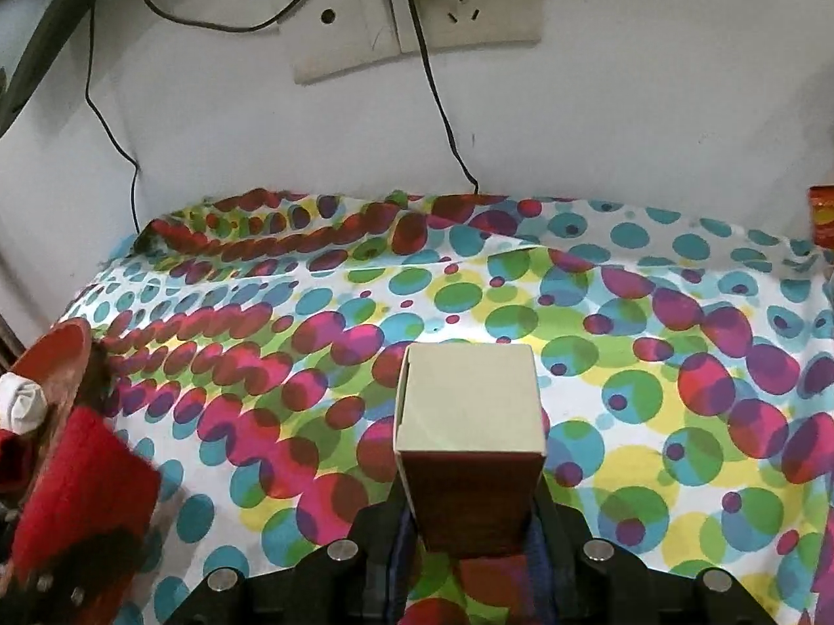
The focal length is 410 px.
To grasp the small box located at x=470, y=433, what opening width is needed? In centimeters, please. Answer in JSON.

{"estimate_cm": 2.7}

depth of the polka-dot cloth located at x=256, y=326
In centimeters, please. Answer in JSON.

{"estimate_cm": 22.1}

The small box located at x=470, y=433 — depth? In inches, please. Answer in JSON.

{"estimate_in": 2.9}

